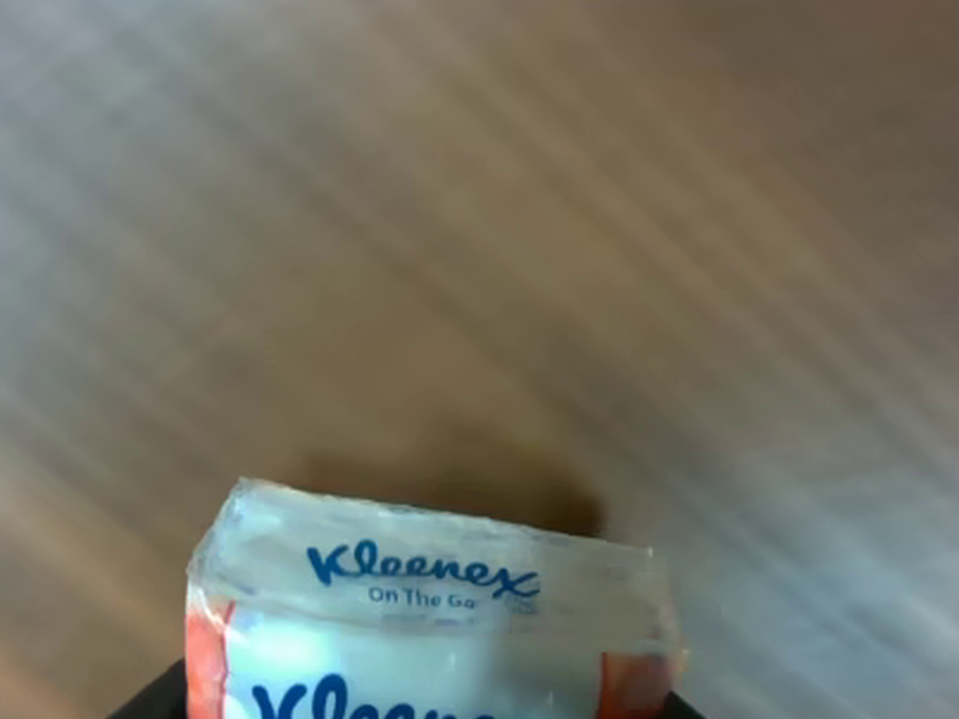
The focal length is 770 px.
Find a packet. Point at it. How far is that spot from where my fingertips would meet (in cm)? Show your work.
Where the fingertips would meet: at (407, 695), depth ~ 9.5 cm
Packet: at (429, 651), depth ~ 6.7 cm
Forward = object depth - fingertip depth = 6.7 - 9.5 = -2.8 cm
Right of the fingertips ~ 0.2 cm
Down from the fingertips ~ -1.4 cm
Straight-line distance = sqrt(forward**2 + right**2 + down**2) = sqrt((-2.8)**2 + 0.2**2 + (-1.4)**2) = 3.1 cm
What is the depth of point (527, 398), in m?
0.102
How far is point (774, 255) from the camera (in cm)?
9.7
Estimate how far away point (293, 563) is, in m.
0.072
